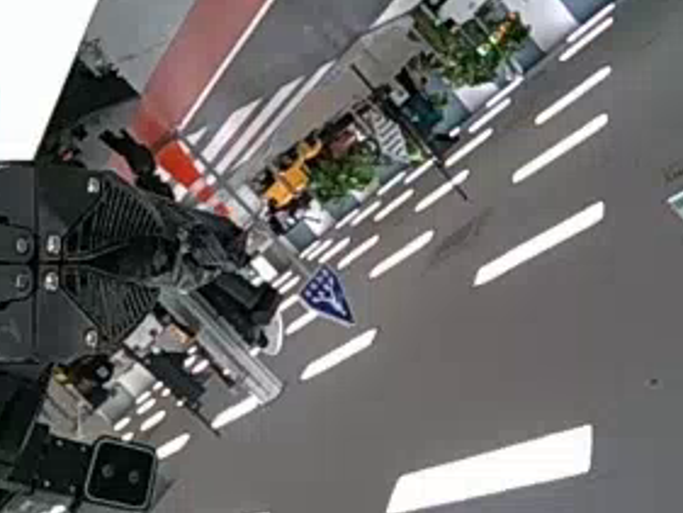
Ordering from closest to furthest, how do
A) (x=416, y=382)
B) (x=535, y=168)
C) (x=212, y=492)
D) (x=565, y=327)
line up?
(x=565, y=327) → (x=416, y=382) → (x=212, y=492) → (x=535, y=168)

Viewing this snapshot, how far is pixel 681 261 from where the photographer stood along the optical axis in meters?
2.917

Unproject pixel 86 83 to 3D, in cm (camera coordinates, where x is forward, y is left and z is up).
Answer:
(187.8, 93.0, 63.0)

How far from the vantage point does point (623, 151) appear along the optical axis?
4.843 metres

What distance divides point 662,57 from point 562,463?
5.992 meters

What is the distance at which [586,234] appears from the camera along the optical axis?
4.050m

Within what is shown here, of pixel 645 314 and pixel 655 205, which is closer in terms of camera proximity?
pixel 645 314

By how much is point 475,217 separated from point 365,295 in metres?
1.822

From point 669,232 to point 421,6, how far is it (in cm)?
638.0

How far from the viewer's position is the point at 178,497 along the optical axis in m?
5.757

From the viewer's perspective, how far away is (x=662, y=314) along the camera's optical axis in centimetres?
268.3

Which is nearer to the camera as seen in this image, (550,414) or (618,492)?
(618,492)

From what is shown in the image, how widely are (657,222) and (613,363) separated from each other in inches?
50.71

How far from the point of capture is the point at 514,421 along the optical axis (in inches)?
112.13

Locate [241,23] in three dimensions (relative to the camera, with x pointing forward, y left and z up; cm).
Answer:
(322.2, 61.6, 143.9)

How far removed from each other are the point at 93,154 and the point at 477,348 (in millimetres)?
2872

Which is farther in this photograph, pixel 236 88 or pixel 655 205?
pixel 236 88

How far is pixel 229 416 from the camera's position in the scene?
22.037 feet

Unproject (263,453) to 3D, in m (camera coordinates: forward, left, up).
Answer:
(5.100, 0.767, -1.935)

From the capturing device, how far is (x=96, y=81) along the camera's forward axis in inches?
75.16

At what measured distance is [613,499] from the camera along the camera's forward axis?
6.631ft

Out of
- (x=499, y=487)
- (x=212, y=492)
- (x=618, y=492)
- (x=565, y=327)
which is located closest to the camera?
(x=618, y=492)

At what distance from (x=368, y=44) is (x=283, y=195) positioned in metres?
4.073
